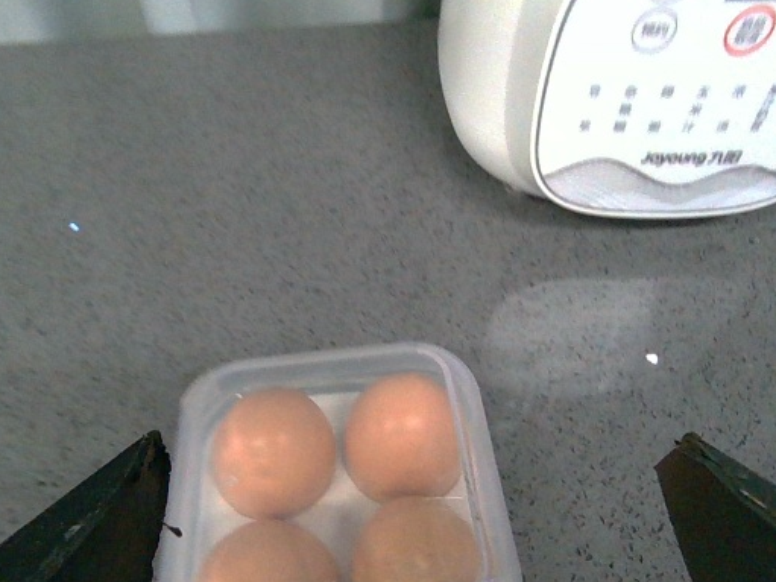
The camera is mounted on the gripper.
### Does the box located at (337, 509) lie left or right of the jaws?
left

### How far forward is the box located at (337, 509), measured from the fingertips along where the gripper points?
53 mm

